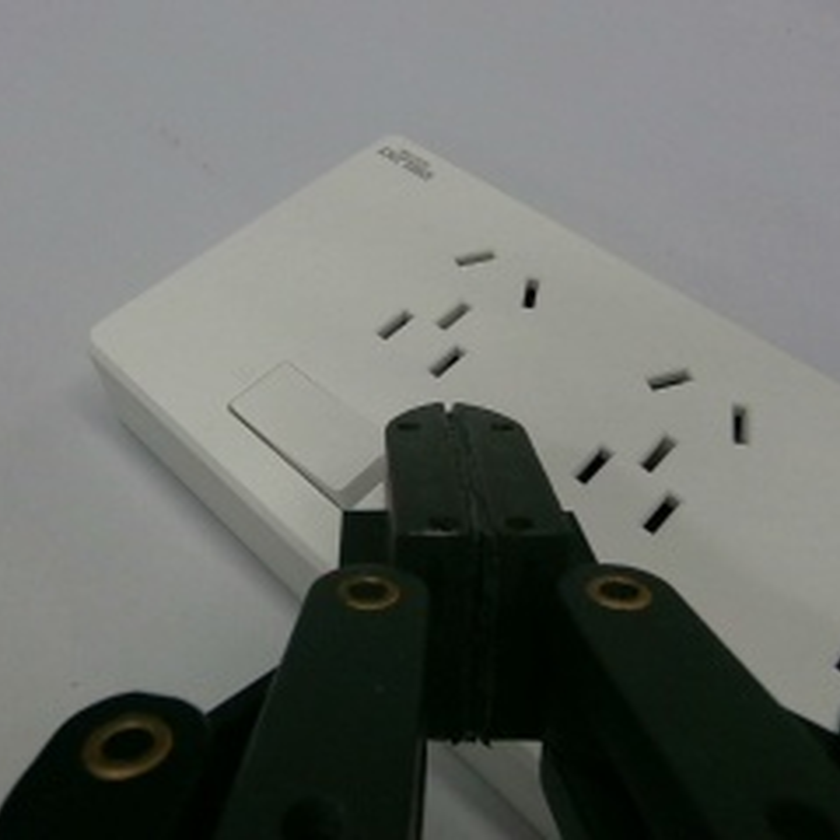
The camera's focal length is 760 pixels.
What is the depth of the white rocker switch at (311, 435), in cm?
12.8
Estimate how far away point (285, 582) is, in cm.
13.5
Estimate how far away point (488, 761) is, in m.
0.096
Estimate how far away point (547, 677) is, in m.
0.076
